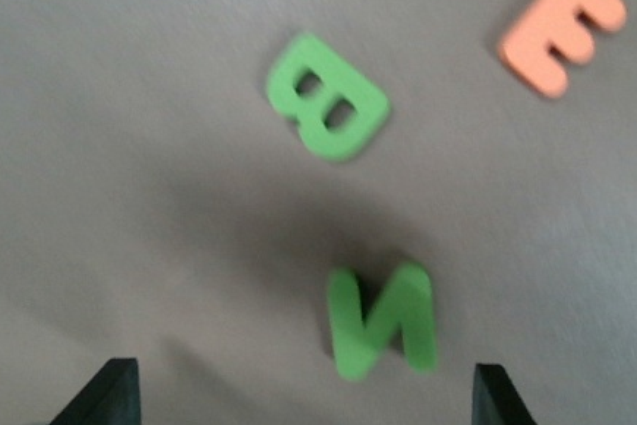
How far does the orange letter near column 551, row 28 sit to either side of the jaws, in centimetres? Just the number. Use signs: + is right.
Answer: 6.7
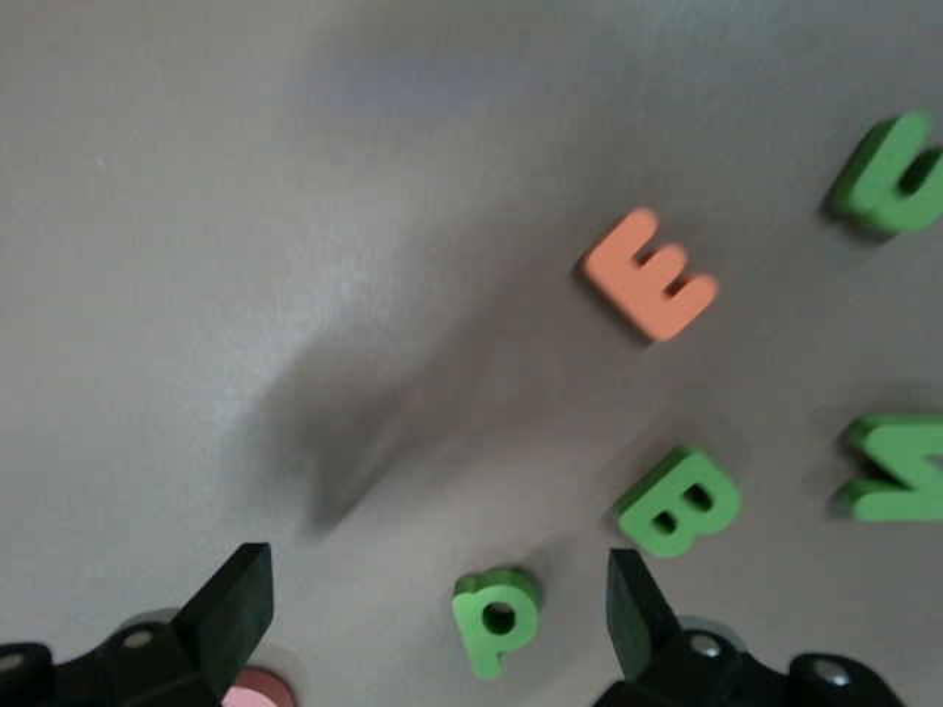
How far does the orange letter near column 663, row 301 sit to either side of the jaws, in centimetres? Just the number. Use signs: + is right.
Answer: 6.0
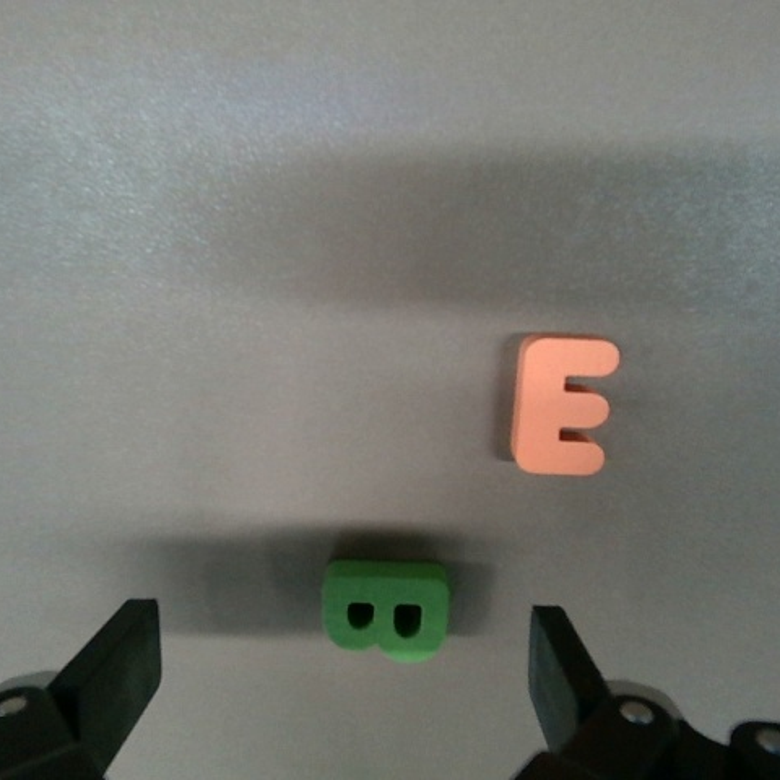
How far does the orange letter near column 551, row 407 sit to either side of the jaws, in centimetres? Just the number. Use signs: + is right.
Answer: 4.8
